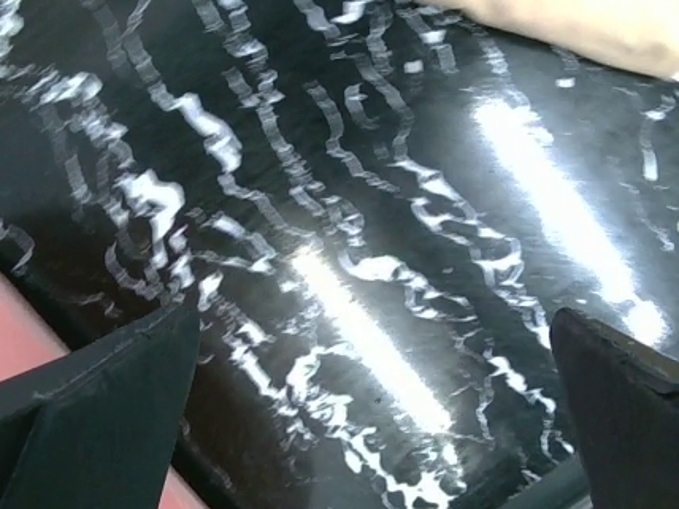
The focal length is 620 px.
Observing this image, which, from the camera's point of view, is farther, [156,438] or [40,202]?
[40,202]

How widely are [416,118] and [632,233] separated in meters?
0.150

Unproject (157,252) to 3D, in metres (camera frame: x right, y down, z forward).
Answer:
(-0.110, -0.001, 0.386)

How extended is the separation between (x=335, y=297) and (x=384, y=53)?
14.9 centimetres

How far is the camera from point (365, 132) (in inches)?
14.43

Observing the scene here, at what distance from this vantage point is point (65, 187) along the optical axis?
0.384 m

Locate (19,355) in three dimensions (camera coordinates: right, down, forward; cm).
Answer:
(-18.4, 5.9, 37.0)

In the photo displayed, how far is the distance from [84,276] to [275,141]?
14.5 cm

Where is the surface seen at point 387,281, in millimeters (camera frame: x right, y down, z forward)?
(30, 16, 380)

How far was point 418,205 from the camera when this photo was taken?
1.219 feet

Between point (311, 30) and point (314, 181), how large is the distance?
88 mm

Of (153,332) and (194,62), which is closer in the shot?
(153,332)

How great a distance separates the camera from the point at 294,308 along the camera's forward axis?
1.267 ft

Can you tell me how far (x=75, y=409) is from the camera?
0.092 metres

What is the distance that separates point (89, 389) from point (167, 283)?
0.300 metres

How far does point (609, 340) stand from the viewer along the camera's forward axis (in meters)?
0.116

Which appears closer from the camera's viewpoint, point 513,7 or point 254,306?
point 513,7

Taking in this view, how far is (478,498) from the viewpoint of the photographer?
0.399 metres

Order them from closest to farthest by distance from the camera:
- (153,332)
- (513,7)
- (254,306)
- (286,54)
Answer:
(153,332) → (513,7) → (286,54) → (254,306)

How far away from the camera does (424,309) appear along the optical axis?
0.381 metres

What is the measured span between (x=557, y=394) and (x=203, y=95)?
0.934 ft

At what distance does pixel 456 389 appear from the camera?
388mm

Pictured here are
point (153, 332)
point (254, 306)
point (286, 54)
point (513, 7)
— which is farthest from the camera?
point (254, 306)
